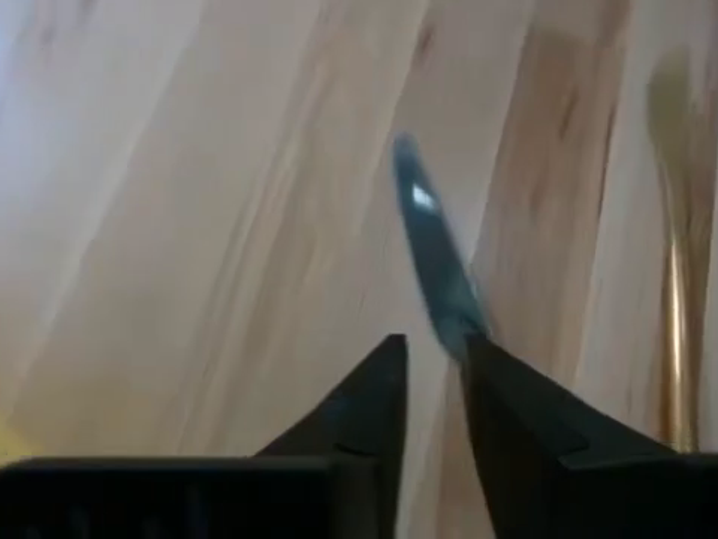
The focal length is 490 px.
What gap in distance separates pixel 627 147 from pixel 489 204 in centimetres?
6.5

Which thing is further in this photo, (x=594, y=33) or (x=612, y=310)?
(x=594, y=33)

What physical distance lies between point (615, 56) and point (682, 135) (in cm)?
4.5

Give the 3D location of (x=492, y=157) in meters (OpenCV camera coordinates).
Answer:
(0.053, -0.044, 0.190)

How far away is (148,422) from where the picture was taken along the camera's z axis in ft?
0.53

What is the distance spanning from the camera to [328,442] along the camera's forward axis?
0.06 m

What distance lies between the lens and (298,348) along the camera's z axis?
16.8 cm

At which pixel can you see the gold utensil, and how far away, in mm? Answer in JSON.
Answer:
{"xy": [678, 300], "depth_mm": 171}

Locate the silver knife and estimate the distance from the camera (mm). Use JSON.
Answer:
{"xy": [428, 255], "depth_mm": 178}

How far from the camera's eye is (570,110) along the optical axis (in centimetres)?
19.6

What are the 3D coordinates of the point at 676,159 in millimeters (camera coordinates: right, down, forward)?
(130, -45, 189)

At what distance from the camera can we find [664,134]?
19.2cm

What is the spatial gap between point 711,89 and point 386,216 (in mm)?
155

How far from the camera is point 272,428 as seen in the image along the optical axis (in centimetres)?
16.1

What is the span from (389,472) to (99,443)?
13.4 cm

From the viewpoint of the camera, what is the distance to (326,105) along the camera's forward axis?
19.7 centimetres

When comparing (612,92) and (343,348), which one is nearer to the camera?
(343,348)

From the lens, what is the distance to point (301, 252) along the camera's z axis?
0.586ft
